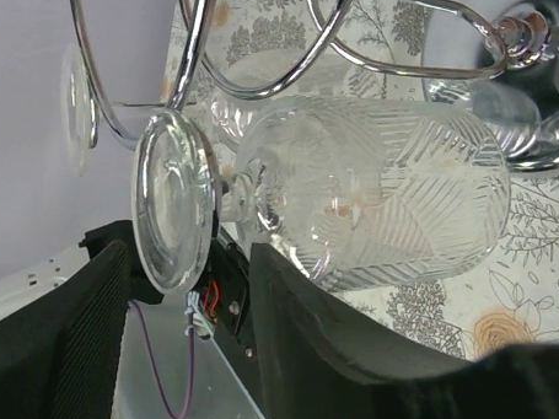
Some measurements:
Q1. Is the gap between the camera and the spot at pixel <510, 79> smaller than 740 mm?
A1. yep

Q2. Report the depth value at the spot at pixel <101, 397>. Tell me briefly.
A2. Looks like 94 mm.

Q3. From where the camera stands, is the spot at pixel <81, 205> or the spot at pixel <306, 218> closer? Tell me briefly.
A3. Pretty sure it's the spot at pixel <306, 218>.

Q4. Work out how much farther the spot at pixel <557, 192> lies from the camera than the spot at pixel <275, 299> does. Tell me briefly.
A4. By about 213 mm.

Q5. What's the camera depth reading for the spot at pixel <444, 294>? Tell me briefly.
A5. 377 mm or so.

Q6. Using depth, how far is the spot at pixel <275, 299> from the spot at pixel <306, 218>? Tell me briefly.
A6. Somewhere around 77 mm.

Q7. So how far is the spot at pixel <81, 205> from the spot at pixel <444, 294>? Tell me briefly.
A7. Straight line: 660 mm.

